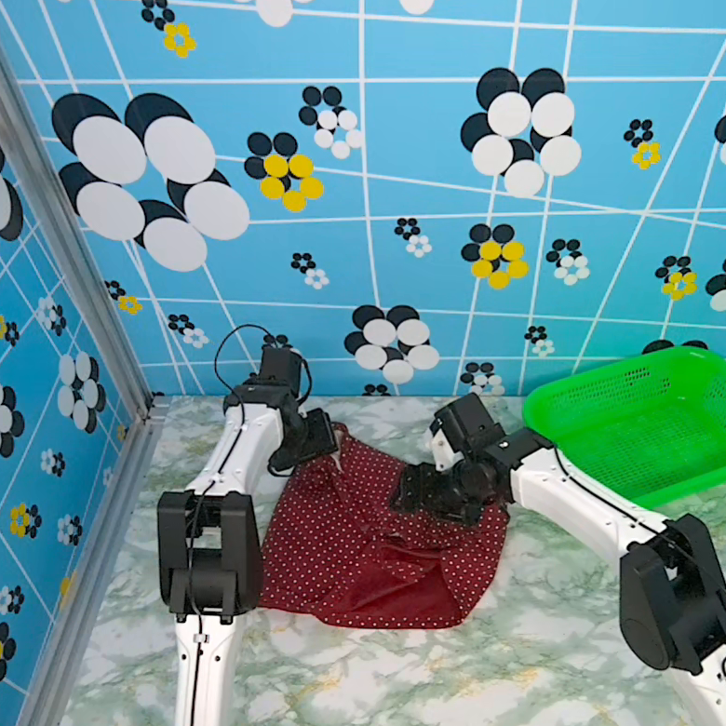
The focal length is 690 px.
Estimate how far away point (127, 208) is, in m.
0.977
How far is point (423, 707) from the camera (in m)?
0.887
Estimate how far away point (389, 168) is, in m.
0.949
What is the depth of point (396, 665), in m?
0.926
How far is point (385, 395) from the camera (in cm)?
126.7
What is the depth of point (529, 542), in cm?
104.5
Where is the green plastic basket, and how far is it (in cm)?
(657, 425), 118.6 cm
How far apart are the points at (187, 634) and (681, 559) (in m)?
0.497
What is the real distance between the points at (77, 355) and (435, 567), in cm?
64.6
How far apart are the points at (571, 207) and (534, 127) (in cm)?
13.0
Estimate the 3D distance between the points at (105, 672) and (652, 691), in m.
0.729
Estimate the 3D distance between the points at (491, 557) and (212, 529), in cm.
41.6
